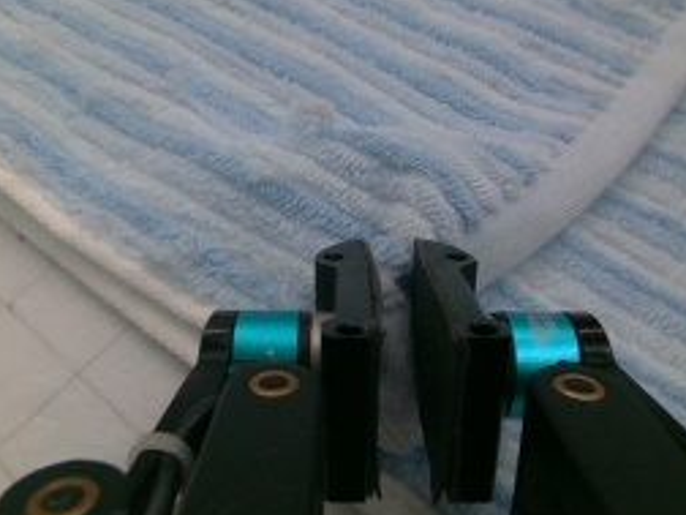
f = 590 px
How far away from the viewer does the surface at (6, 344) sit, in inches? A rough figure will do. Format: JSON
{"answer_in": 5}
How far from the camera would you say the surface at (333, 36) is, in inches? A rough figure will do. Format: JSON
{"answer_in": 7}
Let me check the distance from the surface at (333, 36) to the surface at (6, 344). (in inches) A rough figure will do. Format: JSON
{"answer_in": 5}
The surface at (398, 39) and the surface at (213, 374): which one is nearer to the camera? Format: JSON
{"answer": "surface at (213, 374)"}
Tell me how far into the scene the surface at (153, 200) sits, measured from the camera. (in inches) A rough figure will do. Format: JSON
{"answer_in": 5}
Judging from the image, how far is the surface at (213, 374) from the towel seen at (232, 88), in inches? A rough figure will do. Format: JSON
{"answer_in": 4}
